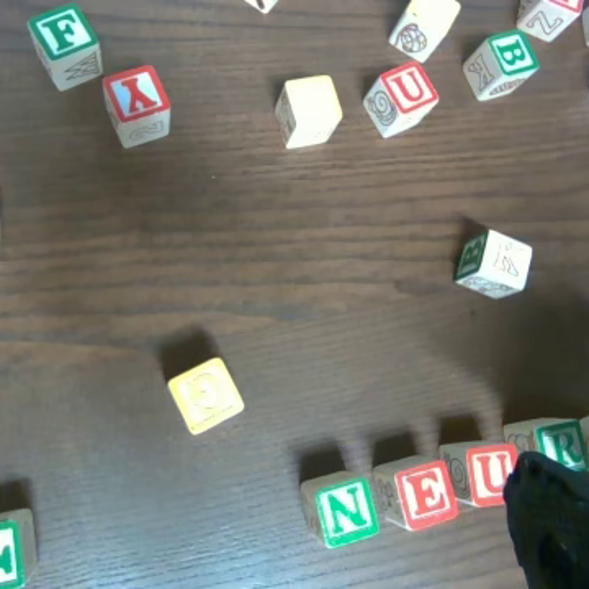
Camera distance of the yellow cube at (203, 395)? Report lengths in mm.
270 mm
Confirm or deny: the yellow cube at (203, 395) is wider than 20 mm.
yes
